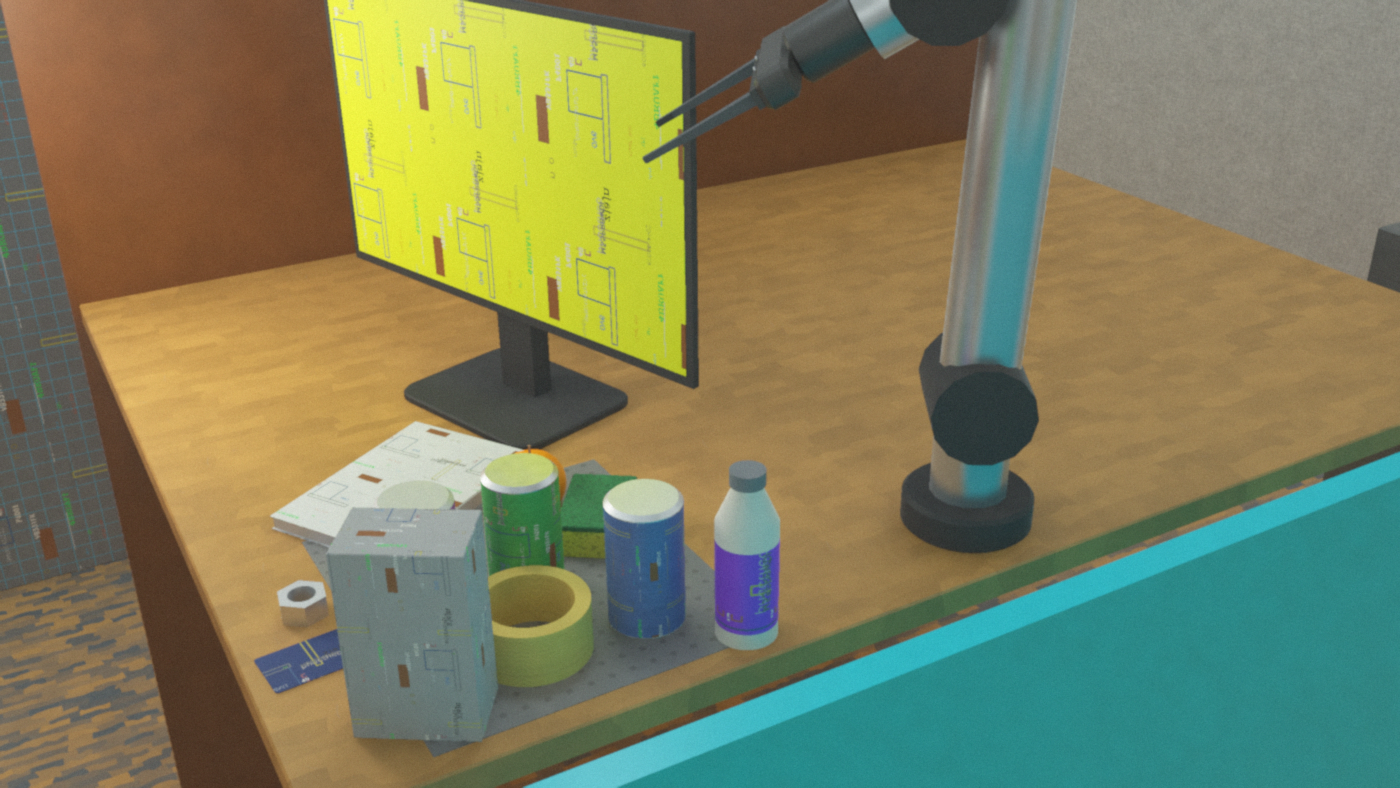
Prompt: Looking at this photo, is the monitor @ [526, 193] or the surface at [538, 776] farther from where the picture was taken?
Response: the surface at [538, 776]

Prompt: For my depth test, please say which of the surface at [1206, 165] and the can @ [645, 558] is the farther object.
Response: the surface at [1206, 165]

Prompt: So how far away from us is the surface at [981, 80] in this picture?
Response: 112 centimeters

